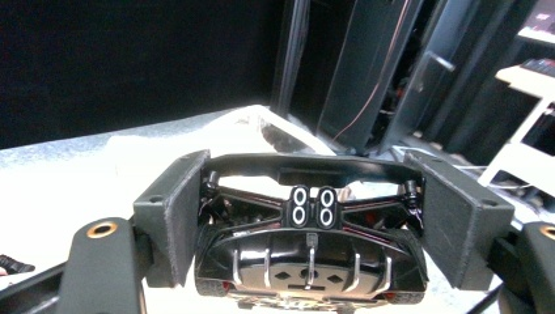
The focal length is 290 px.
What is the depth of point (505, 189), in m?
1.651
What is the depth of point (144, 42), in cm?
113.3
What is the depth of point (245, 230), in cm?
8.4
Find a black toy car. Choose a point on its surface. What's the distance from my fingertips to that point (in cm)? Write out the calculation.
Where the fingertips would meet: at (299, 173), depth: about 11.2 cm
Black toy car: at (310, 251), depth: about 7.9 cm
Ahead = object depth - fingertip depth = 7.9 - 11.2 = -3.3 cm
Right of the fingertips: about 0.1 cm
Down from the fingertips: about 2.0 cm
Distance = sqrt(ahead^2 + right^2 + down^2) = sqrt((-3.3)^2 + 0.1^2 + 2.0^2) = 3.9 cm
